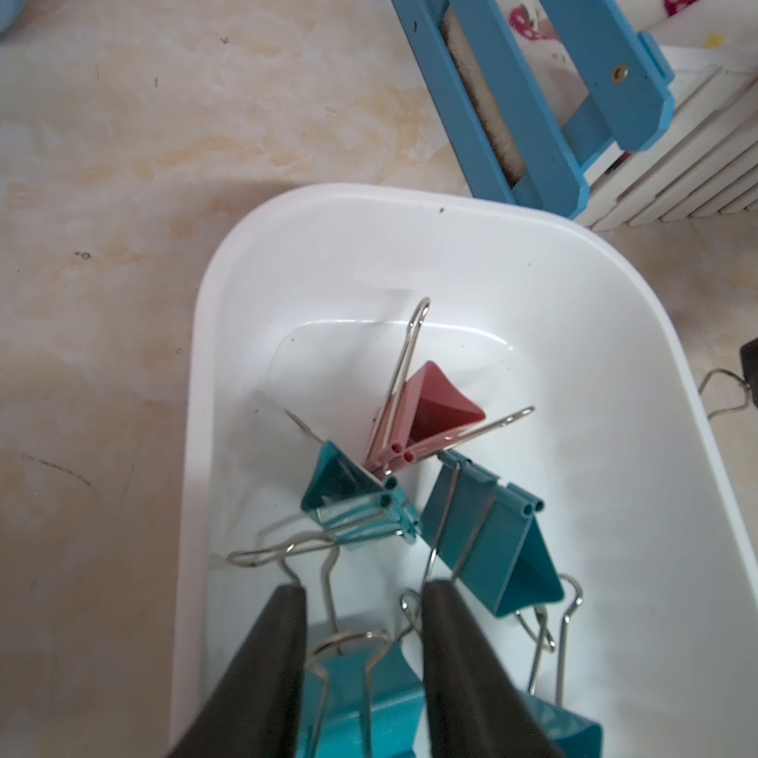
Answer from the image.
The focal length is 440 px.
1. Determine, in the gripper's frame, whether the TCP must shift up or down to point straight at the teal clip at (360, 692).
down
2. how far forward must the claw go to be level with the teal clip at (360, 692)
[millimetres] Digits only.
11
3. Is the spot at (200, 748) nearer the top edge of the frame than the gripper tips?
no
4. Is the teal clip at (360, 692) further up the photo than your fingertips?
no
